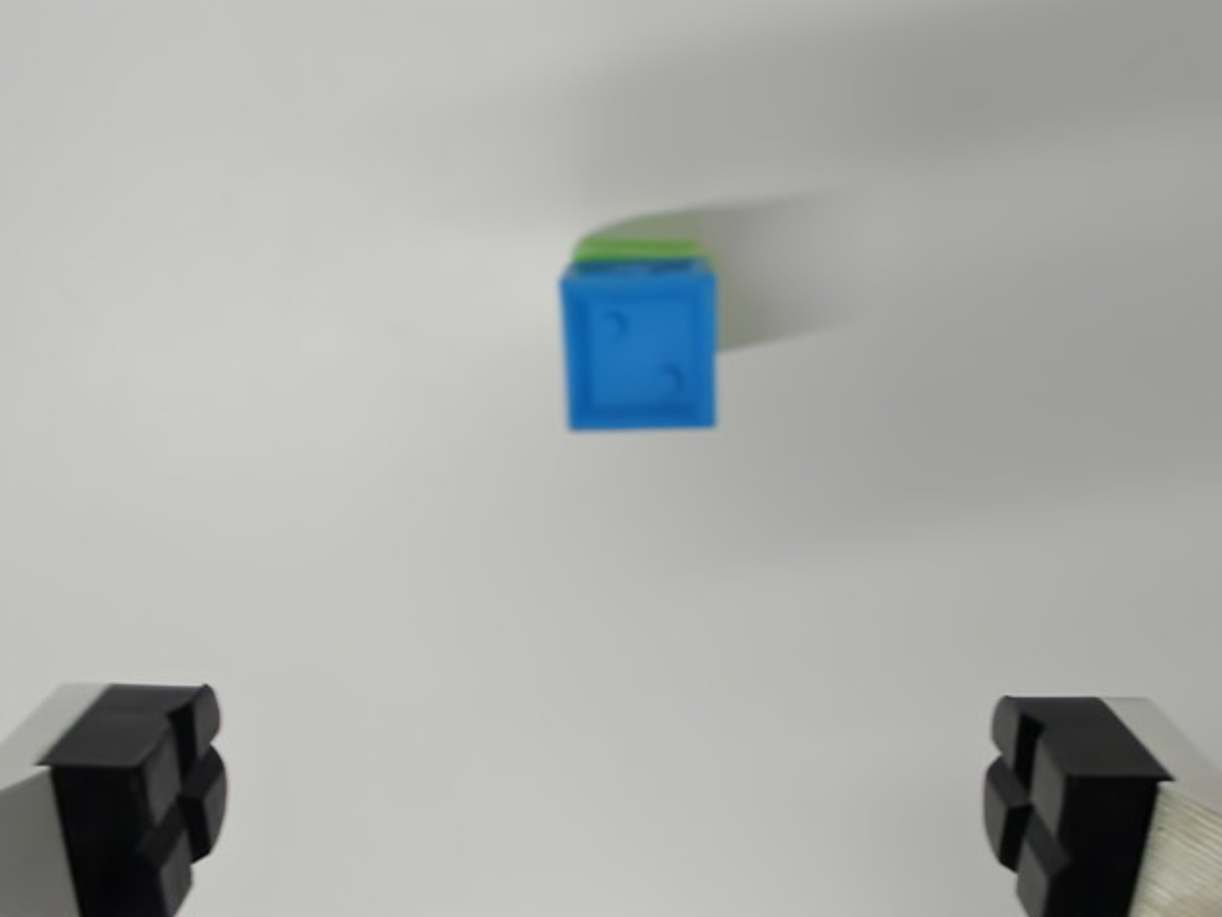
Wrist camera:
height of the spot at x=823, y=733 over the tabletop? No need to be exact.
Its height is 0.00 meters.
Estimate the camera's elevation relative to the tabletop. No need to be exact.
The camera is at 0.44 meters.
